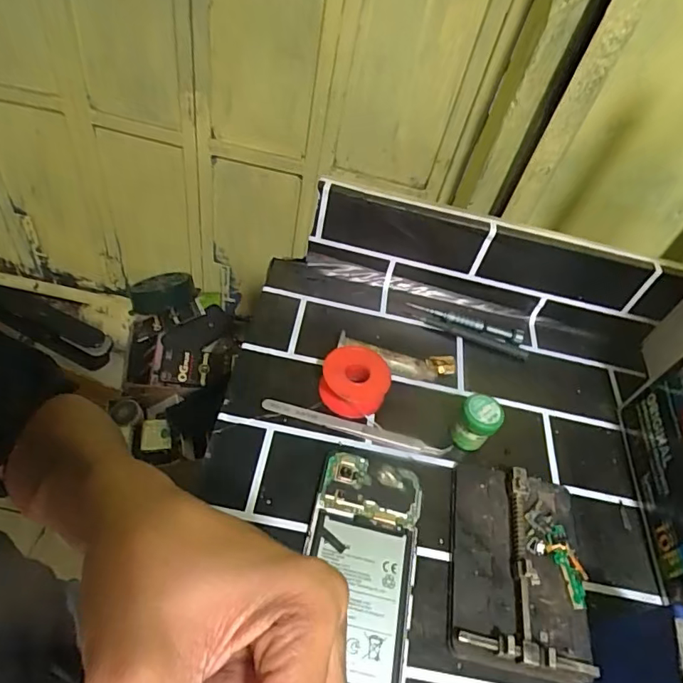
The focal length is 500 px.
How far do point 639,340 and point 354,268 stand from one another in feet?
0.968

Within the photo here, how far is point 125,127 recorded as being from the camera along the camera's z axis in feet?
3.357

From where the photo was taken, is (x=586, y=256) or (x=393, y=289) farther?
(x=393, y=289)

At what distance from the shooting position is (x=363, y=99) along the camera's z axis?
3.186ft

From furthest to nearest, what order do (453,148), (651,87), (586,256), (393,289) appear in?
(453,148) > (651,87) > (393,289) > (586,256)

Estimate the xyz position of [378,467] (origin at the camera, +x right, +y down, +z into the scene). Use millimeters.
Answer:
(27, 92, 369)

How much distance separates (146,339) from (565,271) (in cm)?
97.7

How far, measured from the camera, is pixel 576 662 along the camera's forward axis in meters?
0.302

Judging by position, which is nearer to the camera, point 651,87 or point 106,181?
point 651,87

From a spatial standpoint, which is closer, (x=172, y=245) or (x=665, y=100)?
(x=665, y=100)

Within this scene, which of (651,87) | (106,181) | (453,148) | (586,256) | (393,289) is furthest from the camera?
(106,181)

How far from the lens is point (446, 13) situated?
35.06 inches

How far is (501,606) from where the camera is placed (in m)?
0.324

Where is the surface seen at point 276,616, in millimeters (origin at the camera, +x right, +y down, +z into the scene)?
(-19, 78, 143)

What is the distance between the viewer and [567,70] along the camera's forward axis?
73.2 cm

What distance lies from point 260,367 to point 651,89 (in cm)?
68.6

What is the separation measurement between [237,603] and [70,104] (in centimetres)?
113.9

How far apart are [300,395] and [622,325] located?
1.081ft

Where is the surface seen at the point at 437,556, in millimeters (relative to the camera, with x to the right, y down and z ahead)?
(65, 146, 343)

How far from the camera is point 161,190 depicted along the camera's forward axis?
44.36 inches

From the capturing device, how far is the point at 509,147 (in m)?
0.816

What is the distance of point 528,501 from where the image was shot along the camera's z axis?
0.368 meters

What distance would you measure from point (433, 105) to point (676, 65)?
0.408m
